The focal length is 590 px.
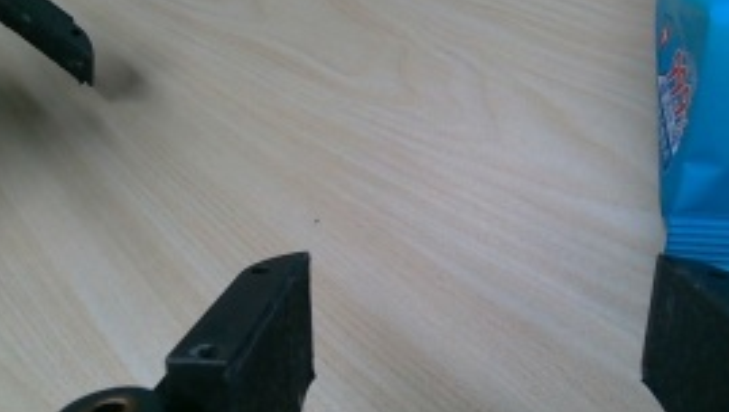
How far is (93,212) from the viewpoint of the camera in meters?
0.224

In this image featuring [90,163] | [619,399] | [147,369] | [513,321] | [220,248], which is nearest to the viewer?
[619,399]

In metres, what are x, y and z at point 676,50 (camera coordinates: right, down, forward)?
(0.073, -0.037, 0.135)

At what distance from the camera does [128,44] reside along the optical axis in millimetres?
300

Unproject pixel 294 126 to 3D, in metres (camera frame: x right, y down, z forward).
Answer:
(-0.025, -0.029, 0.223)

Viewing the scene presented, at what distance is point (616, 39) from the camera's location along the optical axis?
0.667 ft

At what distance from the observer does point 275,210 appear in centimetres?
19.7

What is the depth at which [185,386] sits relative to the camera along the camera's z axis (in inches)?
2.63

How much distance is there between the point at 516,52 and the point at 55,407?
0.187 m

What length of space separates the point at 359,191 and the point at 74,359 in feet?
0.325

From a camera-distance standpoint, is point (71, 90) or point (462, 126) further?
point (71, 90)

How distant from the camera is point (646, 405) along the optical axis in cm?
12.2

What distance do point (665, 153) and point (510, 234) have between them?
46mm

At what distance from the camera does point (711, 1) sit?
10.8 cm

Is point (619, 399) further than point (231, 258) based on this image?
No

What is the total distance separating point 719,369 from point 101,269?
186 mm

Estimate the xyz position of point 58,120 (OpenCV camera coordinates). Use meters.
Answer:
(-0.132, -0.036, 0.273)

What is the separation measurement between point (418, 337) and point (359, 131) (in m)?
0.086

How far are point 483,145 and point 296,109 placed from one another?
7.7cm

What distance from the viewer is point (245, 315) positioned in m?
0.078

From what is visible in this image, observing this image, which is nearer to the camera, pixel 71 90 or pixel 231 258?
pixel 231 258

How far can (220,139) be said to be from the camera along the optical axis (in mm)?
231

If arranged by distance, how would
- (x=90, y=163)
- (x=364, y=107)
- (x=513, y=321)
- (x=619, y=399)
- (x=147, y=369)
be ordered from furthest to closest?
(x=90, y=163), (x=364, y=107), (x=147, y=369), (x=513, y=321), (x=619, y=399)
